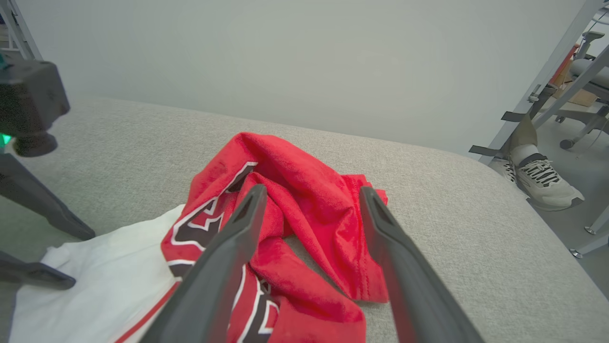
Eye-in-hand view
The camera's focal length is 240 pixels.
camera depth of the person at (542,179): 29 in
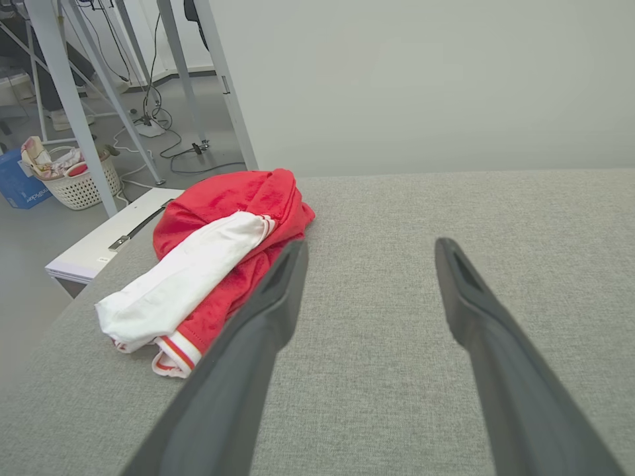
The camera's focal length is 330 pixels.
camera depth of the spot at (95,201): 51 in
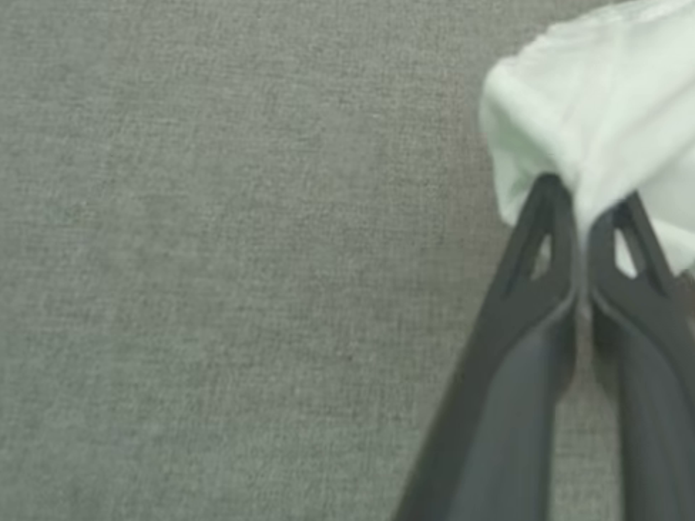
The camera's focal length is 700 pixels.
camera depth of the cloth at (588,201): 3 in
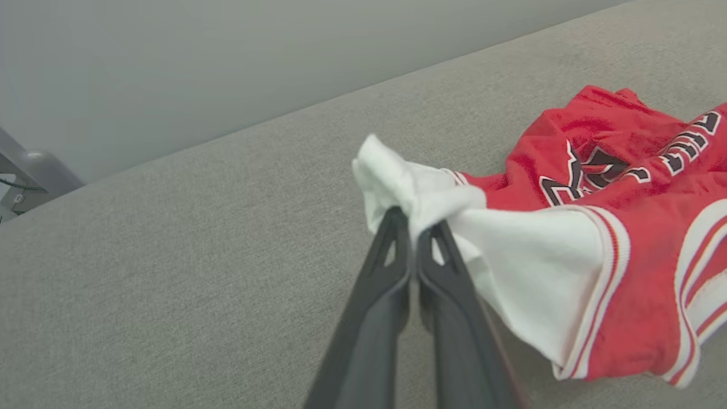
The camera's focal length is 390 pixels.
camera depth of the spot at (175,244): 14 in
